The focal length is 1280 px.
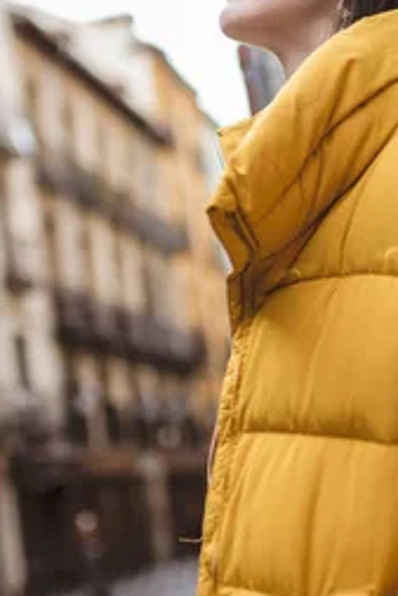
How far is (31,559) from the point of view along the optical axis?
25.8 metres

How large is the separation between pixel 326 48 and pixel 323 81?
55 millimetres

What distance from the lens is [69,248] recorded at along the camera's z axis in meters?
32.6

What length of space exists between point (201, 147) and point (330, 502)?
48289mm

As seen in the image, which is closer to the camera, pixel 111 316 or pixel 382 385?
pixel 382 385

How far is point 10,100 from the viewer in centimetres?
2867

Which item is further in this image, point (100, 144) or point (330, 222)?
point (100, 144)

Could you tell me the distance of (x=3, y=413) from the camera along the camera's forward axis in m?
24.7

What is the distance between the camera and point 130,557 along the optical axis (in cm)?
3410

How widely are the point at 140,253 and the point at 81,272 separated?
18.3 ft

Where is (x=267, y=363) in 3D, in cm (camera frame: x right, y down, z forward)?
(8, 7, 145)

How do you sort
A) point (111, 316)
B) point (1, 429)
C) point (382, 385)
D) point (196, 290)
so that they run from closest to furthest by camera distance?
point (382, 385) < point (1, 429) < point (111, 316) < point (196, 290)

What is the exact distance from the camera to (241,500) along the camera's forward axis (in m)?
1.42

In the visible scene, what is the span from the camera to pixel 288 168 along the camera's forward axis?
1.34 m

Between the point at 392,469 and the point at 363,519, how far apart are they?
0.18 feet

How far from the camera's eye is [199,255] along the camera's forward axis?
45.9 metres

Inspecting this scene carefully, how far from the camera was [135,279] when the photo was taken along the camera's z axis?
125 feet

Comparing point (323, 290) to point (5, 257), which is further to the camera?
point (5, 257)

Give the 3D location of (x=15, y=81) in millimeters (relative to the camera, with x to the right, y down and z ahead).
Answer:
(-4241, -5000, 29365)

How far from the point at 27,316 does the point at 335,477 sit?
1069 inches

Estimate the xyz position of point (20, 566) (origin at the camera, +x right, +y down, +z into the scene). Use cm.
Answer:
(-339, 508, 2478)

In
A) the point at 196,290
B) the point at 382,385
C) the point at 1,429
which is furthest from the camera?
the point at 196,290

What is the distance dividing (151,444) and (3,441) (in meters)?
13.1
